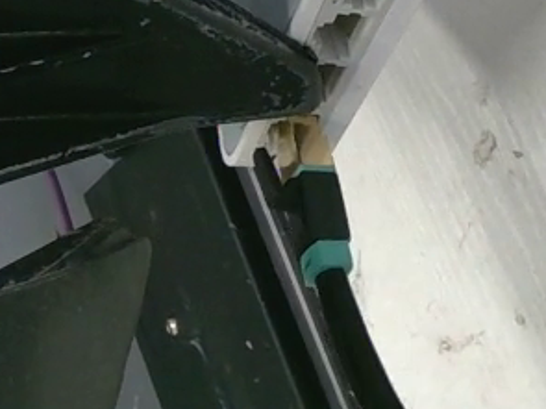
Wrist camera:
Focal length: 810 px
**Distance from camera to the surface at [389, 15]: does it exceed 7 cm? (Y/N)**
Y

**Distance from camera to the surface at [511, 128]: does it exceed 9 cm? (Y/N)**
Y

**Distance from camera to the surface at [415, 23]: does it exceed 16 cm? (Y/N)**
Y

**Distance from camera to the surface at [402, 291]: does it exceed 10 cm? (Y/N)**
Y

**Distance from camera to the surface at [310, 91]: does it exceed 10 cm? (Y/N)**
Y

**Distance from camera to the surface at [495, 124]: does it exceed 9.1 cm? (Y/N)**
Y

